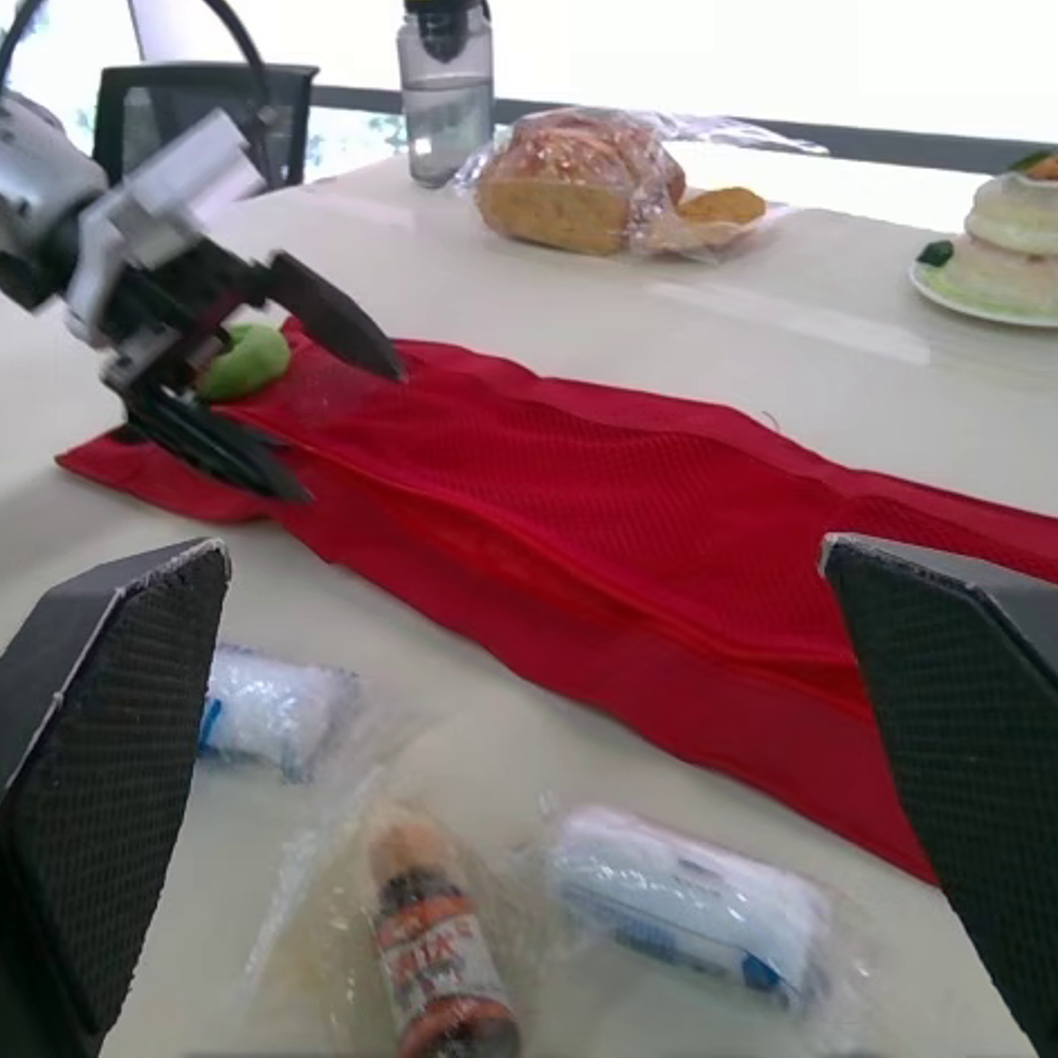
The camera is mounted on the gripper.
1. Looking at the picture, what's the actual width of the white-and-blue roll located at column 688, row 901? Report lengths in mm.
29 mm
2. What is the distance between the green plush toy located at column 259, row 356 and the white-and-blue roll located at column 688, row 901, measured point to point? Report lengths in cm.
33.8 cm
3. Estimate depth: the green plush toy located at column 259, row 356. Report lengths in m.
0.456 m
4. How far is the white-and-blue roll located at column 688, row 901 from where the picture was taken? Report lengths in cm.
21.2 cm
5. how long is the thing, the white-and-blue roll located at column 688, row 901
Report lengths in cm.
6.7 cm
